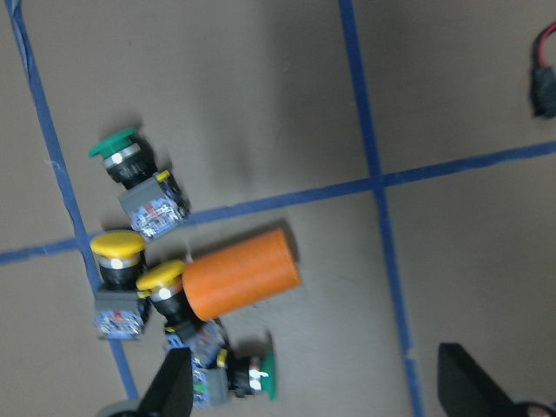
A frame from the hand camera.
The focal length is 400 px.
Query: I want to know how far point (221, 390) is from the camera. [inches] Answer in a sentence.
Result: It's 12.3 inches away.
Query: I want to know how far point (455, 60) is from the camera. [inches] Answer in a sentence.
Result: It's 11.2 inches away.
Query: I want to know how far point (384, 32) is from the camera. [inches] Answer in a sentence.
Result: It's 11.0 inches away.
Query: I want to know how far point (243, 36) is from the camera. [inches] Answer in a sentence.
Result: It's 10.9 inches away.
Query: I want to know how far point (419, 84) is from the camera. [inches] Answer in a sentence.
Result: It's 11.3 inches away.
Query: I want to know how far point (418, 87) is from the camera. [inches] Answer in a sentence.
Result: It's 11.3 inches away.
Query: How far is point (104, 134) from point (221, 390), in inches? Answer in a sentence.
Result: I'd say 8.3 inches.
